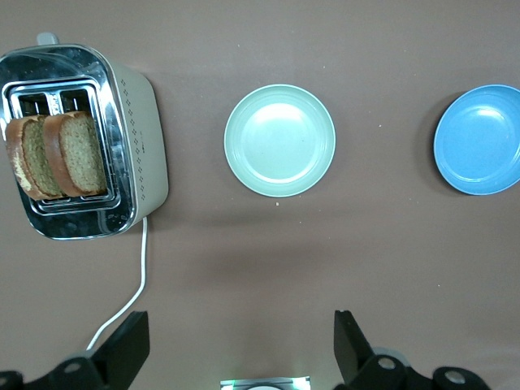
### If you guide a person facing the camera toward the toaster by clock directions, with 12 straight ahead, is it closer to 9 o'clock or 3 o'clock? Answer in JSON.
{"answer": "3 o'clock"}

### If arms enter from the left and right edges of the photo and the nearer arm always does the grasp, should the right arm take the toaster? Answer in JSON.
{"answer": "no"}

